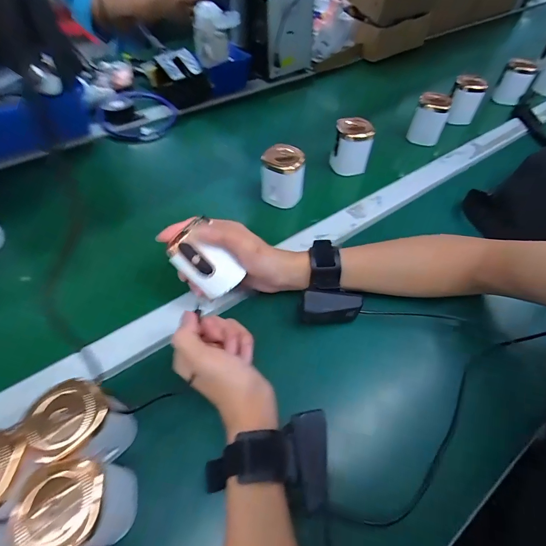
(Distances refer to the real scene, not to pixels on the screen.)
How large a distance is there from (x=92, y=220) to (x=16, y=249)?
12.9 centimetres

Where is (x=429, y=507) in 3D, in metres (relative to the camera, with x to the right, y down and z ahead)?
(0.139, 0.208, 0.274)

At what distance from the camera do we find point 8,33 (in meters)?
0.48

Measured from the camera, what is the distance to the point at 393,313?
366 millimetres

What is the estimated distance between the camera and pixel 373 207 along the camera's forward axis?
1.607 feet

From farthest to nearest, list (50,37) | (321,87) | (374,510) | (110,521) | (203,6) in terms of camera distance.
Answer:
1. (321,87)
2. (203,6)
3. (50,37)
4. (374,510)
5. (110,521)

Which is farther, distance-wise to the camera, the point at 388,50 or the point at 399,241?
the point at 388,50

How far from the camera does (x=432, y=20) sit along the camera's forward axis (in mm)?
816

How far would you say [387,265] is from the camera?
35.8 centimetres

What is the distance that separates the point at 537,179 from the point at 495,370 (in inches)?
12.58

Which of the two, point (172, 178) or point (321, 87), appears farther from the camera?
point (321, 87)

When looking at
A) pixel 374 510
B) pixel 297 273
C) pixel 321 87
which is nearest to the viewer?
pixel 374 510

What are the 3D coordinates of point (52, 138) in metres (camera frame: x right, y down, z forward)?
(-0.382, -0.232, 0.564)

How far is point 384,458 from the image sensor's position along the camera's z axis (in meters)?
0.31

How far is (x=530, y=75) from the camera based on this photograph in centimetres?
66.5

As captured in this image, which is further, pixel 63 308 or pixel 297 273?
pixel 63 308

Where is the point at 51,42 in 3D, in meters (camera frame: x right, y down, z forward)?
(-0.321, -0.334, 0.475)

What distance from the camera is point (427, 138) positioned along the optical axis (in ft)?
1.91

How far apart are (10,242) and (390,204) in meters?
0.64

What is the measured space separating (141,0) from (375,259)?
3.020ft

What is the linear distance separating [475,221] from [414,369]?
0.841 feet

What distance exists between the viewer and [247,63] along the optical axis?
25.64 inches

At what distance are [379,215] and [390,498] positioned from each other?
0.35 metres
